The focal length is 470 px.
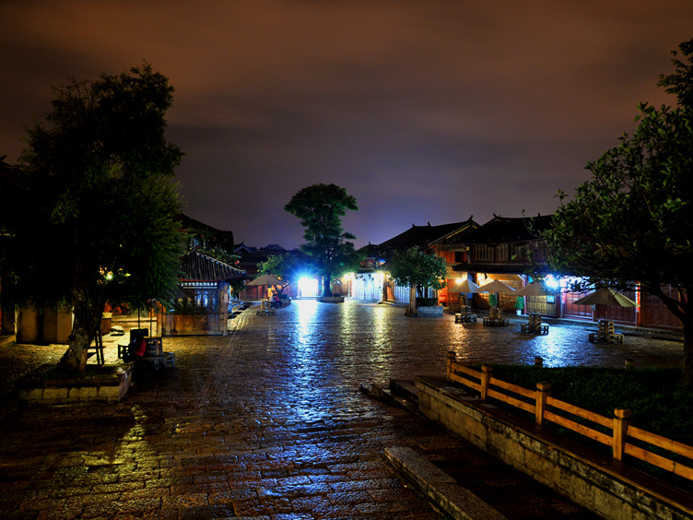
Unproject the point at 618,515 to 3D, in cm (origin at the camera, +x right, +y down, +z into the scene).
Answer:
(277, 260, 481)

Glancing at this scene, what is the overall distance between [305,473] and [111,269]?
6980 mm

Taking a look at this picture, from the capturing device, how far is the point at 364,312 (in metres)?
32.4

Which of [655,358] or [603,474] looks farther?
[655,358]

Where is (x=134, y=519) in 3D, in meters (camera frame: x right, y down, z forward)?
(-2.24, 2.73, 4.93)

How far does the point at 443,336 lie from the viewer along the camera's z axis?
785 inches

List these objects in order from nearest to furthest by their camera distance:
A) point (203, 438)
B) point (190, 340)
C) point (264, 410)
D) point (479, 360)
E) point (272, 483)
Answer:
point (272, 483) < point (203, 438) < point (264, 410) < point (479, 360) < point (190, 340)

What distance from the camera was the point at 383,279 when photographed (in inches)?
1763

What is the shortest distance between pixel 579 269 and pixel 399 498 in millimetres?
5725

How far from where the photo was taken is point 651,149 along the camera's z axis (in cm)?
753

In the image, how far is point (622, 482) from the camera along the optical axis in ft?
15.6

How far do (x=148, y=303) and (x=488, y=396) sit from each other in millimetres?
8397

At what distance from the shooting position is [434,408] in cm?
854

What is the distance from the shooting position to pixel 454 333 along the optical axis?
2117 cm

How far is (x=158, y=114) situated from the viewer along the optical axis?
1044 cm

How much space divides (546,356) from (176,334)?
1397 cm

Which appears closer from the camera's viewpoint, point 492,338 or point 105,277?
point 105,277

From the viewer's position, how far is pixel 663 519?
432 centimetres

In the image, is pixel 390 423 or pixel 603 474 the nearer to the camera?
pixel 603 474

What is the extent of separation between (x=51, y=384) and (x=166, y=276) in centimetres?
314

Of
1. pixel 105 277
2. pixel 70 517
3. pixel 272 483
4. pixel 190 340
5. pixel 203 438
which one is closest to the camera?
pixel 70 517

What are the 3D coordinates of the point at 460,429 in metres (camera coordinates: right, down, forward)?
(1.84, 2.74, 7.63)

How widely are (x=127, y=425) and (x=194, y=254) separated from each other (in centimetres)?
1247
